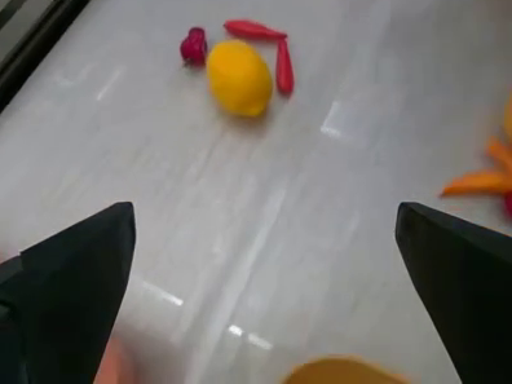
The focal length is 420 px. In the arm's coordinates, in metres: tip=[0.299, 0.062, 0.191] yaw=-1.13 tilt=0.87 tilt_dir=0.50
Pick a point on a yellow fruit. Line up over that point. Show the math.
Yellow fruit: pixel (238, 69)
Going straight down, the gripper lands at: (265, 330)
Gap right in the image ≈ -0.015 m
Gap up in the image ≈ 0.185 m
Image right, in the arm's axes = (cos(yaw), sin(yaw)) = (cos(-1.13), sin(-1.13)) = (0.427, -0.904)
Image up, in the arm's axes = (-sin(yaw), cos(yaw)) = (0.904, 0.427)
Move = gap right × image right + gap up × image up = -0.015 × (0.427, -0.904) + 0.185 × (0.904, 0.427) = (0.161, 0.093) m
Goal = tip + move = (0.299, 0.062) + (0.161, 0.093) = (0.460, 0.155) m
Distance to move = √(0.161² + 0.093²) = 0.186 m
Already lined up (within 0.02 m)? 0.186 ≥ 0.02, so no
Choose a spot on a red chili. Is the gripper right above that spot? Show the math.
Red chili: pixel (246, 29)
Going straight down, the gripper lands at: (265, 330)
Gap right in the image ≈ -0.008 m
Gap up in the image ≈ 0.256 m
Image right, in the arm's axes = (cos(yaw), sin(yaw)) = (cos(-1.13), sin(-1.13)) = (0.427, -0.904)
Image up, in the arm's axes = (-sin(yaw), cos(yaw)) = (0.904, 0.427)
Move = gap right × image right + gap up × image up = -0.008 × (0.427, -0.904) + 0.256 × (0.904, 0.427) = (0.228, 0.117) m
Goal = tip + move = (0.299, 0.062) + (0.228, 0.117) = (0.527, 0.179) m
Distance to move = √(0.228² + 0.117²) = 0.256 m
Lined up (within 0.02 m)? 0.256 ≥ 0.02, so no
